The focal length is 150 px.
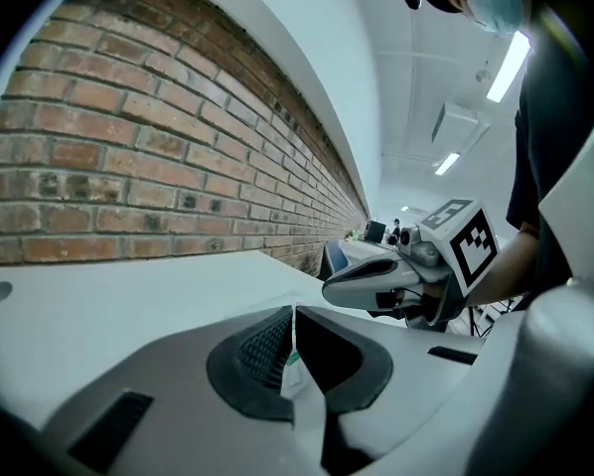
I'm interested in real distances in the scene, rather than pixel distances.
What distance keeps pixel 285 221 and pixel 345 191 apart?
3.527 ft

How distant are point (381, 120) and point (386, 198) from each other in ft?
8.69

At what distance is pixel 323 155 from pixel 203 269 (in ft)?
3.01

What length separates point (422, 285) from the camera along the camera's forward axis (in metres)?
0.12

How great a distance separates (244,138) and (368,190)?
2153 millimetres

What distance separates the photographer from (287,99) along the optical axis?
0.48 meters

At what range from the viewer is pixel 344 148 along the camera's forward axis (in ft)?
2.91

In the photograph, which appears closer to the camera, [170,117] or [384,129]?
[170,117]

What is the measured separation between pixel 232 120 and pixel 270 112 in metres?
0.17

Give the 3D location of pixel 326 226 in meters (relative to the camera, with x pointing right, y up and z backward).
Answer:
(0.257, 0.104, -1.300)

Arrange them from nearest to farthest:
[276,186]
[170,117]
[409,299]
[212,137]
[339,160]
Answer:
[409,299] < [170,117] < [212,137] < [276,186] < [339,160]

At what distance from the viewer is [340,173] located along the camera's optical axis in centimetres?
124.7

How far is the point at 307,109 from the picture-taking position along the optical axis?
23.73 inches

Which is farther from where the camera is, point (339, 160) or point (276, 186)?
point (339, 160)

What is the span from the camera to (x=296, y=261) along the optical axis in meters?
0.98

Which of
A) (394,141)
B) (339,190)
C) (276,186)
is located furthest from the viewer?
(394,141)

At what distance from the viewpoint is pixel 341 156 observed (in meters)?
1.03

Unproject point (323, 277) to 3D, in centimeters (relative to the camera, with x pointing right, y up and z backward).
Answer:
(16.7, -25.2, -93.2)

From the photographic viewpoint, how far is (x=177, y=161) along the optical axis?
267 millimetres

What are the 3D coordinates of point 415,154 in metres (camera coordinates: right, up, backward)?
(2.896, 1.993, -2.822)

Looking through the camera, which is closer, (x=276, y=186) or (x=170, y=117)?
(x=170, y=117)

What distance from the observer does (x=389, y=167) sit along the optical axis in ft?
12.75

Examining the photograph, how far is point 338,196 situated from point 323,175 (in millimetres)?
468
